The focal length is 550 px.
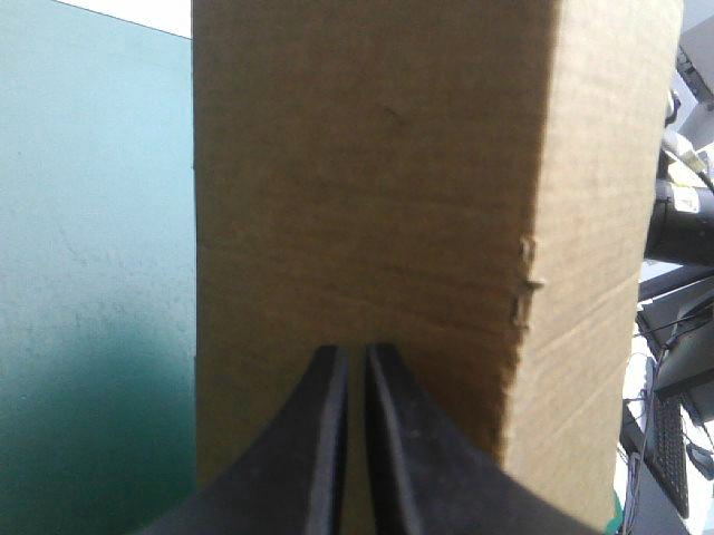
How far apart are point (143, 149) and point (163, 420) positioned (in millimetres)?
252

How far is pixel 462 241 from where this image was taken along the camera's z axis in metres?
0.110

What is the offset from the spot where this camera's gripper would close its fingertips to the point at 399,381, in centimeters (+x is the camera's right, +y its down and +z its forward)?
(0.7, -0.7, -2.3)

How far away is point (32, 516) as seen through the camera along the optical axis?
33.4cm

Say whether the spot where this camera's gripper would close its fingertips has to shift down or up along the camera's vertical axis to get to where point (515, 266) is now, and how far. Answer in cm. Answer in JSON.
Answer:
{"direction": "up", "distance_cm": 2.7}

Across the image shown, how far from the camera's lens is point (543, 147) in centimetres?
9.9

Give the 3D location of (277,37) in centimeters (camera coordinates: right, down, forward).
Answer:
(-1.8, -4.9, 13.3)

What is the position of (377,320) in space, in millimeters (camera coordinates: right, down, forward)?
(6, 18, 124)

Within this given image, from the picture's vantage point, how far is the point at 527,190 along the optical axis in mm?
101

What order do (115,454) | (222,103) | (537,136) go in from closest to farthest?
(537,136), (222,103), (115,454)

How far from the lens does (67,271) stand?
421 mm

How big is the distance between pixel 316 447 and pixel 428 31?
0.079 metres

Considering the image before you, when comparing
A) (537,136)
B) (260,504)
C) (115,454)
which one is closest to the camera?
(260,504)

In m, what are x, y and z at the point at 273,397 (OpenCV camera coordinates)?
(-0.021, 0.042, 0.149)

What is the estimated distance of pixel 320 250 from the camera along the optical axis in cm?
13.2

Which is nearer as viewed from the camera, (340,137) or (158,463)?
(340,137)

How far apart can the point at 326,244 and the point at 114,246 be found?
0.376 metres

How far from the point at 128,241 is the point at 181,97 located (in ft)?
0.653

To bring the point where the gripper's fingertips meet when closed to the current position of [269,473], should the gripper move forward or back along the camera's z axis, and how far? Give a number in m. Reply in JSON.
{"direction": "back", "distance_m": 0.049}

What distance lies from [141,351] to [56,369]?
6.2cm

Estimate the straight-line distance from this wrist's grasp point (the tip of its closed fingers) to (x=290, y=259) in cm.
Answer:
3.7

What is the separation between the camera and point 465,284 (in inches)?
4.33

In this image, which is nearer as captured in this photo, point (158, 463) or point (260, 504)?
point (260, 504)

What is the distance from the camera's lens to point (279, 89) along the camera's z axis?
13.4 centimetres

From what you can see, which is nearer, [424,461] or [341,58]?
[424,461]

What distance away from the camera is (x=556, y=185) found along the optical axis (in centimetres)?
10.6

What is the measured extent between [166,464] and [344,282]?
0.342 meters
